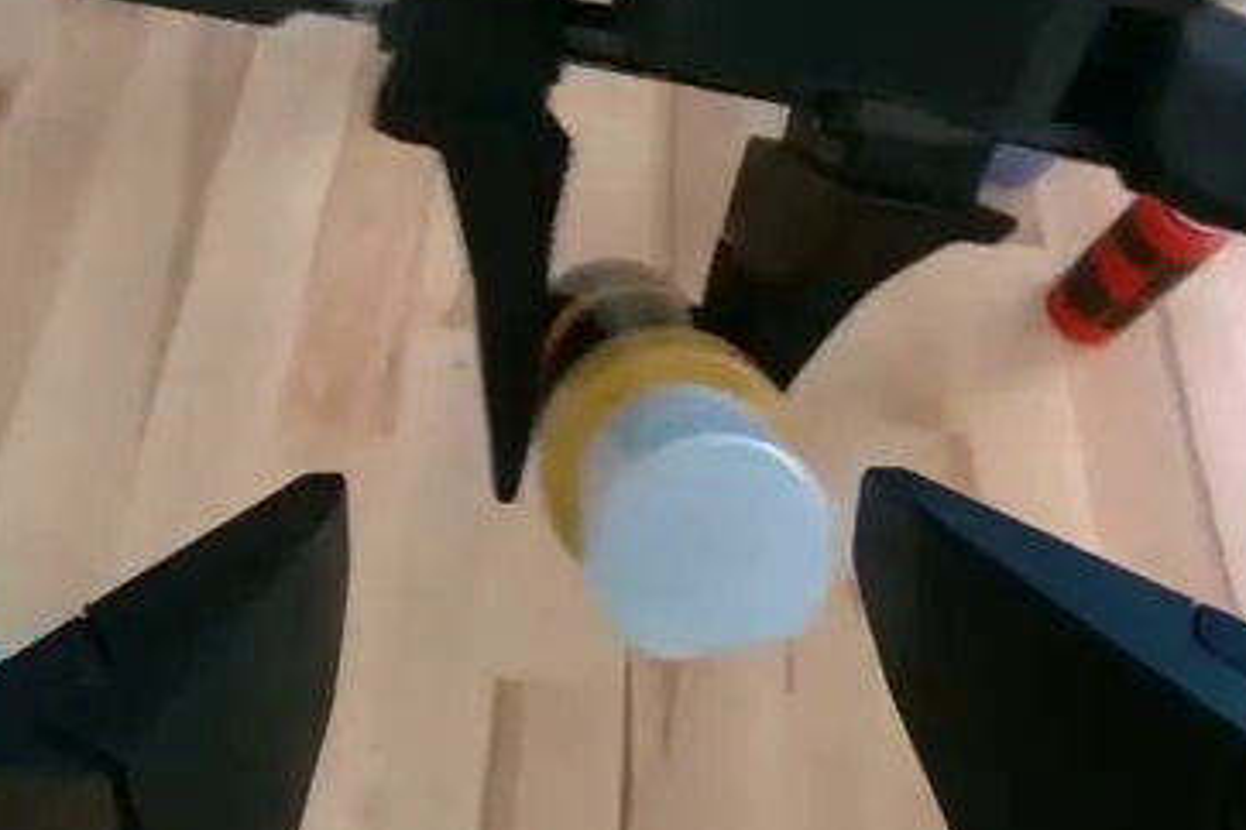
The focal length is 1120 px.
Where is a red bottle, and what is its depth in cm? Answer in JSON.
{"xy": [1134, 272], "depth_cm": 41.8}
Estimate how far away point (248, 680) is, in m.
0.077
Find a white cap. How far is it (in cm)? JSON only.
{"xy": [701, 536], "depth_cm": 11.7}
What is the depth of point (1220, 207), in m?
0.167
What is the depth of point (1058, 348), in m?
0.456
